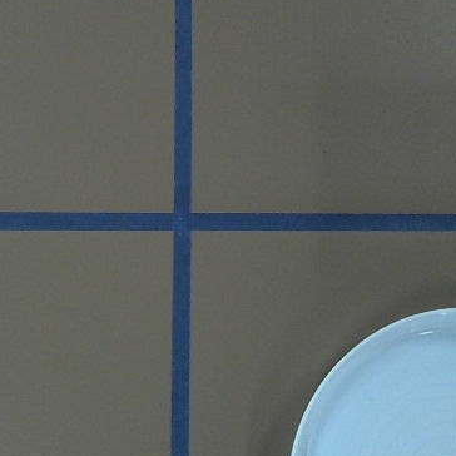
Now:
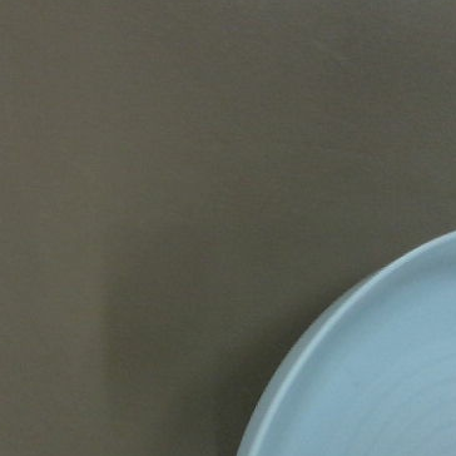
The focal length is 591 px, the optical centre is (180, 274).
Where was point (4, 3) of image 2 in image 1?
[299, 270]
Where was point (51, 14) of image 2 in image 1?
[320, 273]
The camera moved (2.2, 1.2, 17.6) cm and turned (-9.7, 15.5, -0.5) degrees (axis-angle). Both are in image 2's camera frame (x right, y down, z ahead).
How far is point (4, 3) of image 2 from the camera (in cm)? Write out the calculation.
Same point in image 1: (299, 270)
Lens distortion: small
With the camera's turn undone = (299, 270) rotated by (9.7, -15.5, 0.5) degrees = (138, 170)
Shift in y = 170 - 3 = 167 px
Pixels from centre = 170 - 274 = -104 px
Depth = (focal length × move down - pixels from centre × move ahead) / shift = (591 × 1.2 - (-104) × 17.6) / 167 = (709.2 - (-1830.4)) / 167 = 2539.6 / 167 = 15.2 cm
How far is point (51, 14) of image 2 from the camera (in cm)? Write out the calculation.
Same point in image 1: (320, 273)
Lens distortion: small
With the camera's turn undone = (320, 273) rotated by (9.7, -15.5, 0.5) degrees = (158, 173)
Shift in y = 173 - 14 = 159 px
Pixels from centre = 173 - 274 = -101 px
Depth = (focal length × move down - pixels from centre × move ahead) / shift = (591 × 1.2 - (-101) × 17.6) / 159 = (709.2 - (-1777.6)) / 159 = 2486.8 / 159 = 15.6 cm
